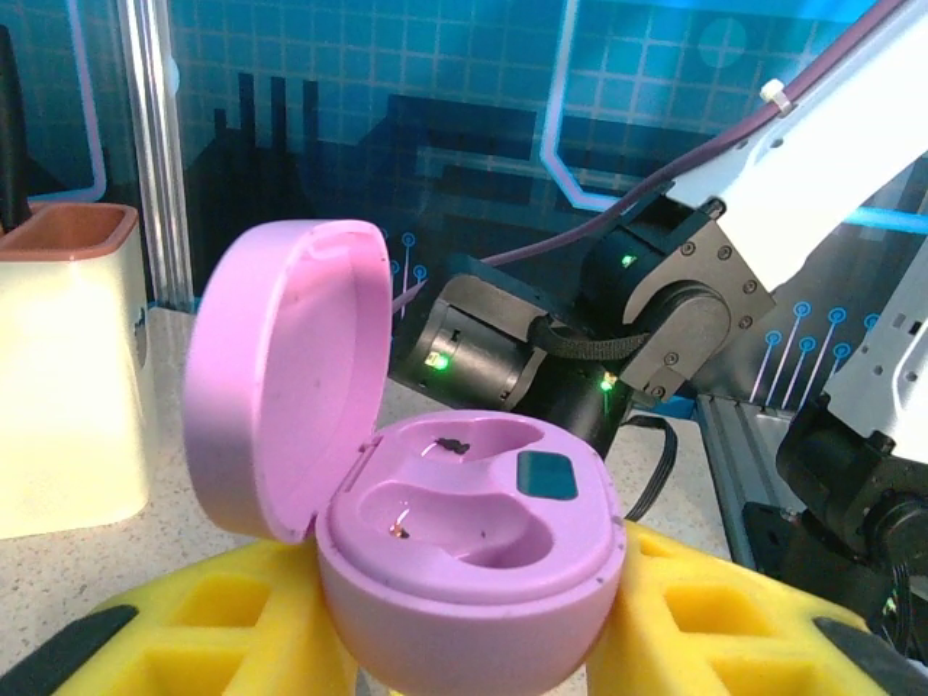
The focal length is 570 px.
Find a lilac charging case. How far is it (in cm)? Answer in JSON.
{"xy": [469, 528], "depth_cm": 7.4}
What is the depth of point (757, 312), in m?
0.256
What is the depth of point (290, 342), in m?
0.073
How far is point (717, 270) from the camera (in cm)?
24.6
